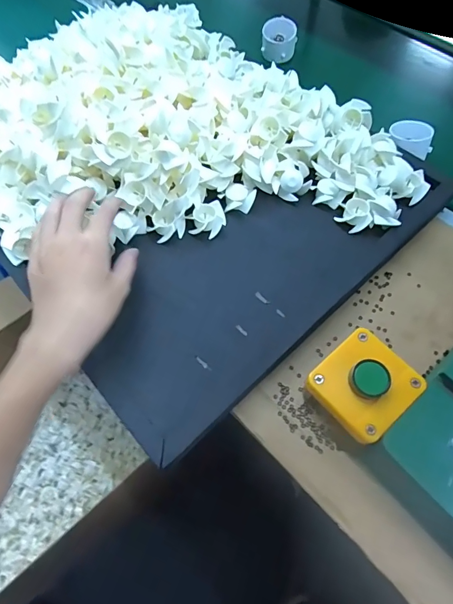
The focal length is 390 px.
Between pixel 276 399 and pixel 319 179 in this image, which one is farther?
pixel 319 179

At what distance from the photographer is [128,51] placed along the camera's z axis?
17.35 inches

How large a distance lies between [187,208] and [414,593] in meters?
0.383

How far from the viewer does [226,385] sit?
0.344m

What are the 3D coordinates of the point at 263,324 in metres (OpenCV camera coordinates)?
(0.036, 0.022, 0.375)

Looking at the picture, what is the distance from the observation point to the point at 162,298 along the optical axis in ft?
1.331

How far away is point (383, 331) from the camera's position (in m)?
0.386

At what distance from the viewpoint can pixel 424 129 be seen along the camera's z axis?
1.581ft

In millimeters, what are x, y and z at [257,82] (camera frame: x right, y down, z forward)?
(38, -270, 485)

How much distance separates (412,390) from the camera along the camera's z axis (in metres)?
0.302

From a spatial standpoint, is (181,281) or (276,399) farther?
(181,281)

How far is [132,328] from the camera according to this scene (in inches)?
15.33

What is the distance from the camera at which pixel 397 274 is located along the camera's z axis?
16.38 inches

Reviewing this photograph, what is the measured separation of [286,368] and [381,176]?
244 millimetres

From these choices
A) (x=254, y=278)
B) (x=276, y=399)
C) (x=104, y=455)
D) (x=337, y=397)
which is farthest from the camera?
(x=104, y=455)

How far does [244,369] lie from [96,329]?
0.131 metres

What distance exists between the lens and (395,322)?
0.390 m

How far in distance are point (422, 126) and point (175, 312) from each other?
0.379 meters

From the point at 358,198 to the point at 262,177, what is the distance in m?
0.107

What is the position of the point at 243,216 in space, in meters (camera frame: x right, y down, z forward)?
(0.019, -0.096, 0.446)

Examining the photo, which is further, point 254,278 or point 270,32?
point 270,32

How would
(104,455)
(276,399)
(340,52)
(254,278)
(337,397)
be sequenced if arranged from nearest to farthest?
(337,397), (276,399), (254,278), (104,455), (340,52)

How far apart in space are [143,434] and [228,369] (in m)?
0.090
